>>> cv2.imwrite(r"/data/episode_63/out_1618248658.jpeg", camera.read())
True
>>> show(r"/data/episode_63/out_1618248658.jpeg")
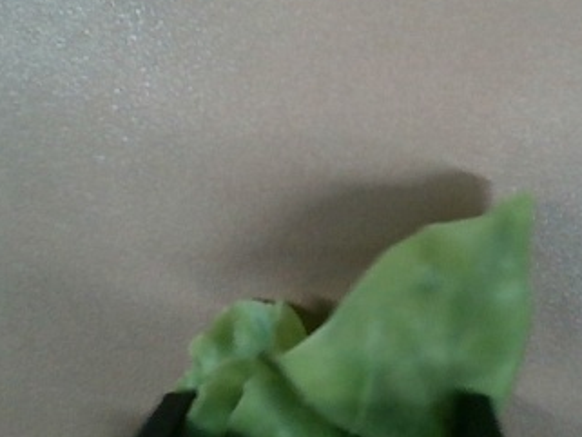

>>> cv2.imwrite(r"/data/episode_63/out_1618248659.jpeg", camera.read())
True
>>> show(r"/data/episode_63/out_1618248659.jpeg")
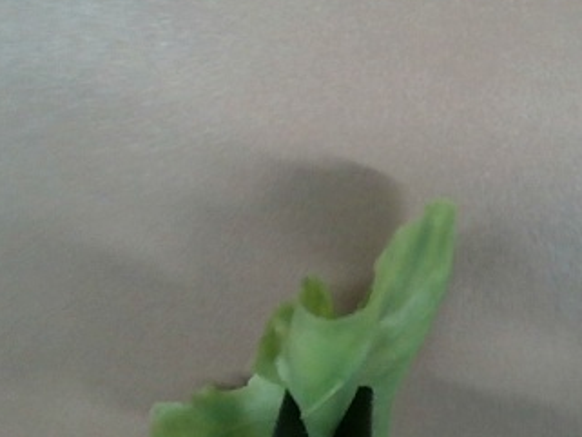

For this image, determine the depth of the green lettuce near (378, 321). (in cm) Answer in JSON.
{"answer_cm": 15.7}
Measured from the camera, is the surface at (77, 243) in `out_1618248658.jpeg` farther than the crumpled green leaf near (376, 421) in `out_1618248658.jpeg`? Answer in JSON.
{"answer": true}
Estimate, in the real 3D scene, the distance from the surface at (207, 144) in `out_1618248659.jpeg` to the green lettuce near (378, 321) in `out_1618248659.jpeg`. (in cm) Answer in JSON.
{"answer_cm": 6.6}
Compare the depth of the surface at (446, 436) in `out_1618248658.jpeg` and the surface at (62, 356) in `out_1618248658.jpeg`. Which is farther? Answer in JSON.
{"answer": "surface at (62, 356) in `out_1618248658.jpeg`"}
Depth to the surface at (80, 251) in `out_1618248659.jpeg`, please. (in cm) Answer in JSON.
{"answer_cm": 19.3}
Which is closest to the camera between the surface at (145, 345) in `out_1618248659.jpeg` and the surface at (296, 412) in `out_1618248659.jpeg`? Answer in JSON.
{"answer": "surface at (296, 412) in `out_1618248659.jpeg`"}
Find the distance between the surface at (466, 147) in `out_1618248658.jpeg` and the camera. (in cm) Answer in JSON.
{"answer_cm": 15.4}
